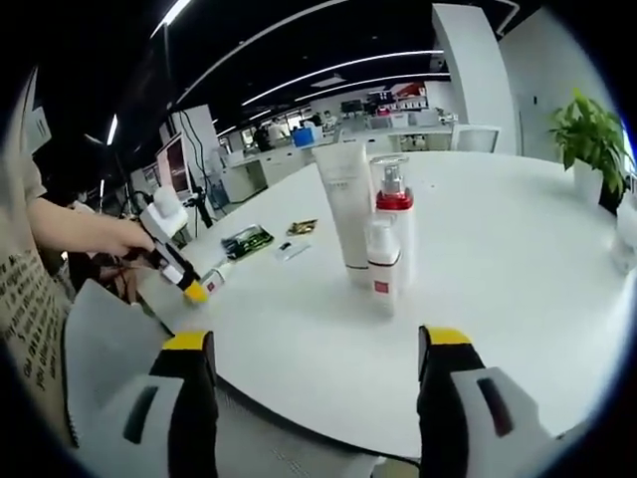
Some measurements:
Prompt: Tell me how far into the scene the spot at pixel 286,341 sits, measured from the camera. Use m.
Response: 0.235 m

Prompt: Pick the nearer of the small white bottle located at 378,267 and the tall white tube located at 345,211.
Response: the small white bottle

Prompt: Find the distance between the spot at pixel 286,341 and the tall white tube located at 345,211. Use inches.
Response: 6.8 in

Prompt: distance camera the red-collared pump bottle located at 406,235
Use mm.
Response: 205 mm

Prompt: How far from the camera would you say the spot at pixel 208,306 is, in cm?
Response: 32.6 cm

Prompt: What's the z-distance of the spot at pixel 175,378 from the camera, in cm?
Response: 5.4 cm

